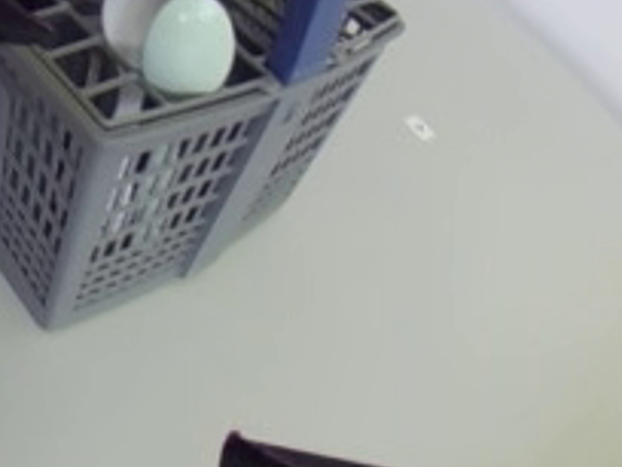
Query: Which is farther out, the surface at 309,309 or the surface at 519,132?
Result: I think the surface at 519,132.
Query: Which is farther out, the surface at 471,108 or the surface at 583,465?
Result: I think the surface at 471,108.
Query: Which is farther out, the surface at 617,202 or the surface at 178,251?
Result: I think the surface at 617,202.
